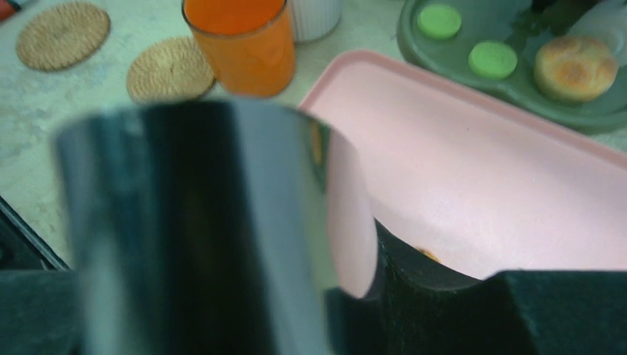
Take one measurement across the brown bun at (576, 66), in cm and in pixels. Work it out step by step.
Real size ≈ 6.1 cm
Endpoints: (574, 102), (578, 35)
Apparent size = sqrt((578 - 574)^2 + (102 - 35)^2) = 67 px
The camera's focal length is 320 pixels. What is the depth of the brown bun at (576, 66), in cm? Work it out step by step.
Depth = focal length * real size / apparent size = 320 * 6.1 / 67 = 29.1 cm
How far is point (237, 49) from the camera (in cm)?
25.5
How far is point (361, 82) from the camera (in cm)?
32.3
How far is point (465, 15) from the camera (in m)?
0.342
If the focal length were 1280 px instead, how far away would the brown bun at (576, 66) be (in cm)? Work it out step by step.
Depth = focal length * real size / apparent size = 1280 * 6.1 / 67 = 116.5 cm
